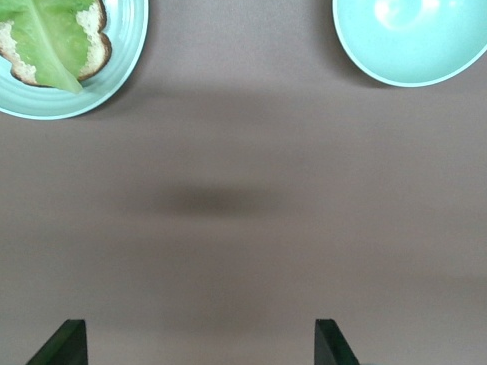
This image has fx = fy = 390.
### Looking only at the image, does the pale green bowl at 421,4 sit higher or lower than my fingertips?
higher

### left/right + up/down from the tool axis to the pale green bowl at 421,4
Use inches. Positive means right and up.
[7.0, 7.8]

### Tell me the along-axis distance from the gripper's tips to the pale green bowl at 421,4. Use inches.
7.2

